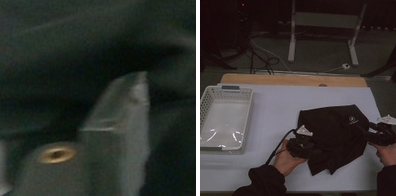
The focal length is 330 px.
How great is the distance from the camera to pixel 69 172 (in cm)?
7.0

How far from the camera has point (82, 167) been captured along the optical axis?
7.1 centimetres

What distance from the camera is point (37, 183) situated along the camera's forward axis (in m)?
0.068

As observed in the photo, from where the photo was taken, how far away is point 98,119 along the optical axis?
0.079 metres
